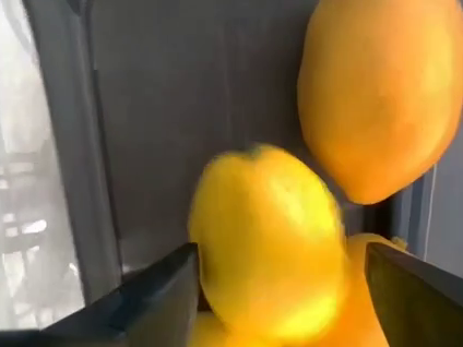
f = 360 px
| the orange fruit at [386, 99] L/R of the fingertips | right |
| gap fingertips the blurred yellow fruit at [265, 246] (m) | 0.013 |
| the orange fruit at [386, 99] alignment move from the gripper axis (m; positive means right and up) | (0.028, 0.046) |
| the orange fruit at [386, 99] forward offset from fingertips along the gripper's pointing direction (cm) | 1.1 |
